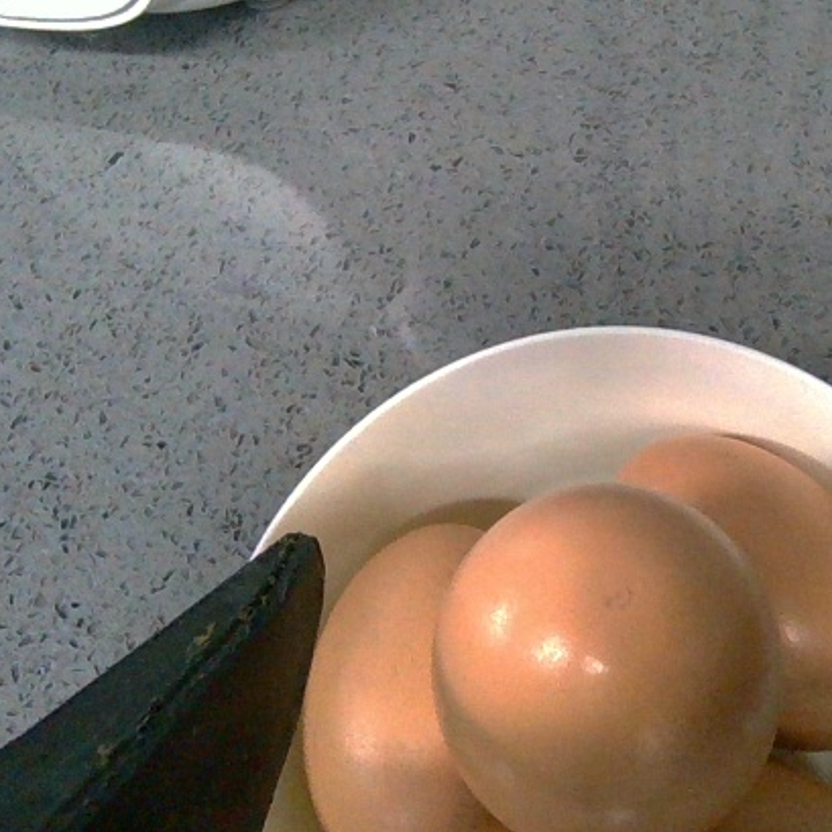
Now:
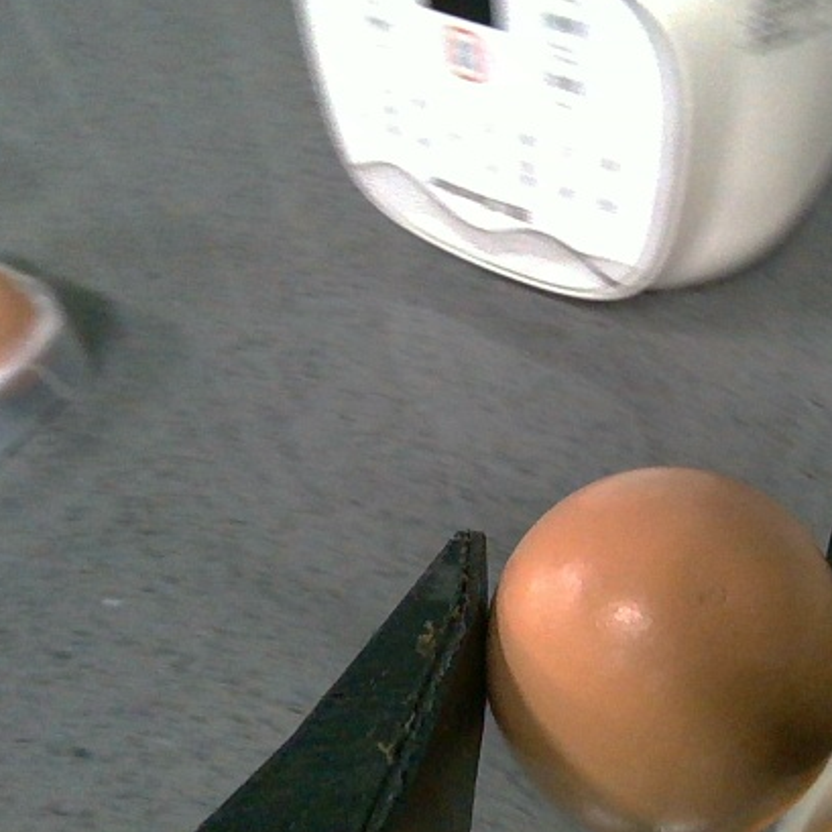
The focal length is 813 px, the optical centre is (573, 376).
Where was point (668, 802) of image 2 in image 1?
moved
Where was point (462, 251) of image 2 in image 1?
out of view
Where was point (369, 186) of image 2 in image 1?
out of view
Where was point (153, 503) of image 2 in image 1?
out of view
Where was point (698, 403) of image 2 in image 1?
[304, 125]
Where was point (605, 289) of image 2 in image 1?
[133, 3]
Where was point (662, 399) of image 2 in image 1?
[258, 132]
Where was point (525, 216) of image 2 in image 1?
out of view
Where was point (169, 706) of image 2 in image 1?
out of view
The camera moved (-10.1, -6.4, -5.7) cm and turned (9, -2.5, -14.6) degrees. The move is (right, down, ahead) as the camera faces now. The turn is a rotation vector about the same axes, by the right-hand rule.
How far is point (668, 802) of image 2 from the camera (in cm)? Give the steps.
Match in image 1: it moved, so can't triangulate
Depth by eye ≈ 7.7 cm
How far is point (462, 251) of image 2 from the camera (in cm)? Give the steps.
Match in image 1: out of view, so can't triangulate
Depth by eye ≈ 33.2 cm
